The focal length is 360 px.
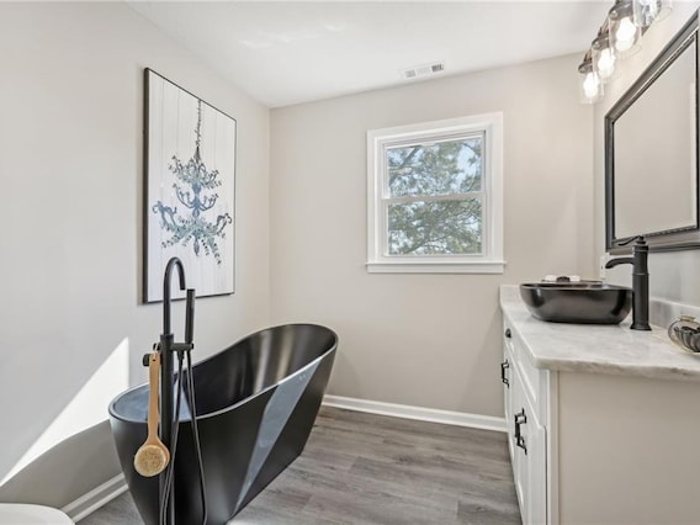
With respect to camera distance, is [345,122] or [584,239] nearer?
[584,239]

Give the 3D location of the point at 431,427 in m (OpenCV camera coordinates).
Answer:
(0.57, 1.16, 2.59)

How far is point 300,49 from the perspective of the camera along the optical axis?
229 cm

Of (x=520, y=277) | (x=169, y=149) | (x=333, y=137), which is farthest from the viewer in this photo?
(x=333, y=137)

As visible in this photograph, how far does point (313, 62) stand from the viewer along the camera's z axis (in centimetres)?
244

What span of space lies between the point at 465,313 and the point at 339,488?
141 cm

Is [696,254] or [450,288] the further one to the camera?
[450,288]

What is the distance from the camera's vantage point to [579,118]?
2425 mm

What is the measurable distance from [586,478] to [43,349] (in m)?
2.00

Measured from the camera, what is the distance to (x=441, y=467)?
6.79ft

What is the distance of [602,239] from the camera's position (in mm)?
2262

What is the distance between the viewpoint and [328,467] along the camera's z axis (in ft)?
6.72

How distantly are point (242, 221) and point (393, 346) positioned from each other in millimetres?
1528

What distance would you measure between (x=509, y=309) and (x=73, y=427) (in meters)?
2.24

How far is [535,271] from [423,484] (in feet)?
4.95

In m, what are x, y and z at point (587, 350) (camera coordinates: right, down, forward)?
(0.67, 0.25, 1.06)

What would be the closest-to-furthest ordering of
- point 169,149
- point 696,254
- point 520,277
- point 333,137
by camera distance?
point 696,254
point 169,149
point 520,277
point 333,137

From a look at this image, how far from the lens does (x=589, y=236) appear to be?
239 centimetres

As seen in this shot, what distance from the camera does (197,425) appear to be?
4.41 feet

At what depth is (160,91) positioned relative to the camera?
2020mm

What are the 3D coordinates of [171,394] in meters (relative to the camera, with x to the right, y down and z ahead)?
(-0.50, 0.37, 0.99)

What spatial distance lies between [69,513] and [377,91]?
3.14m
